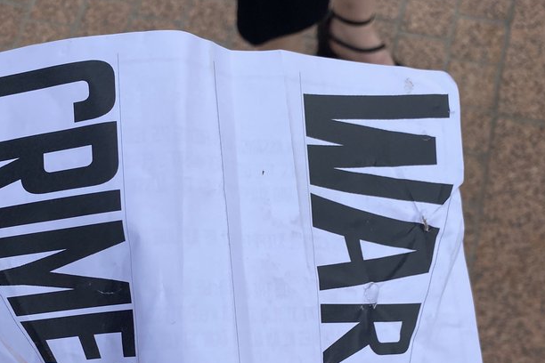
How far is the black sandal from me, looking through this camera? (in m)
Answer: Approximately 1.398 m.
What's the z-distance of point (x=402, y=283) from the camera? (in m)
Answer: Approximately 0.736 m.
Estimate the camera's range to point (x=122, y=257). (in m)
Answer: Approximately 0.700 m.
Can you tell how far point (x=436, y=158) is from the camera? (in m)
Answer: Approximately 0.762 m.
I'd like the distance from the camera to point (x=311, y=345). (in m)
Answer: Approximately 0.692 m.
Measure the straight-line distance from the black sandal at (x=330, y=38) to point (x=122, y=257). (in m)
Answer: Approximately 0.797 m.
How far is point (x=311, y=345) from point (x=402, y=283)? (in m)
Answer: Approximately 0.089 m.
